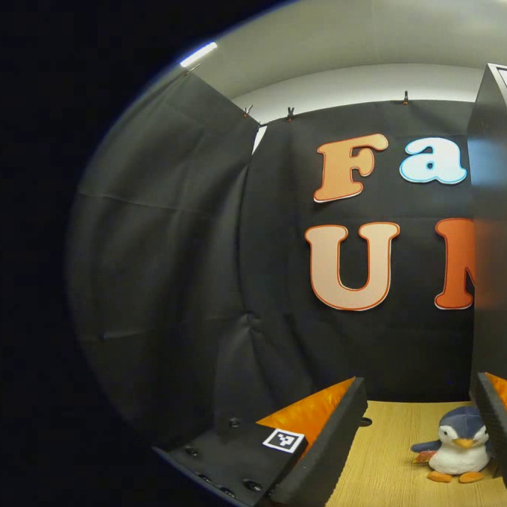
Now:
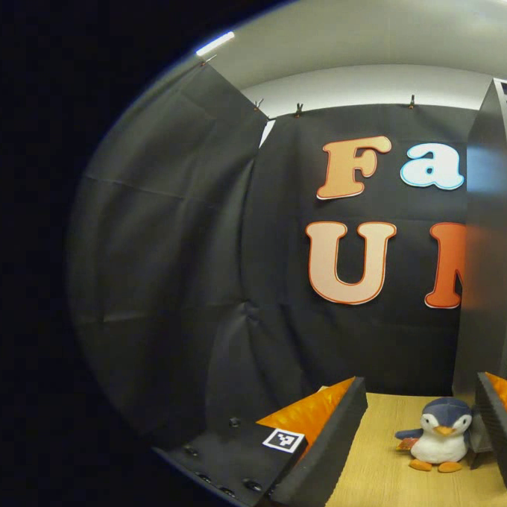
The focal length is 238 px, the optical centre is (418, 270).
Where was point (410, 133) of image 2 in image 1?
[407, 128]
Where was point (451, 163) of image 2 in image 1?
[452, 157]
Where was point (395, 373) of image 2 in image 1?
[408, 381]
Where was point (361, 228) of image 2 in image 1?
[363, 230]
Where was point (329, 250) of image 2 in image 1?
[331, 254]
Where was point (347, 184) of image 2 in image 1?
[345, 185]
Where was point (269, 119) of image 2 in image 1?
[261, 125]
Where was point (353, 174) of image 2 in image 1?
[351, 174]
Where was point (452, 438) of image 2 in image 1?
[472, 449]
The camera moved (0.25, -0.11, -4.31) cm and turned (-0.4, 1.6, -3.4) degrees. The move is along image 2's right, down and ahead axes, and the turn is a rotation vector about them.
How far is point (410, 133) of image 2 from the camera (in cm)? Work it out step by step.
Match in image 1: (407, 128)
Lens distortion: too large to triangulate
Estimated depth ≈ 81.1 cm
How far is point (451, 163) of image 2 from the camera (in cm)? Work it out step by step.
Match in image 1: (452, 157)
Lens distortion: too large to triangulate
Estimated depth ≈ 79.8 cm
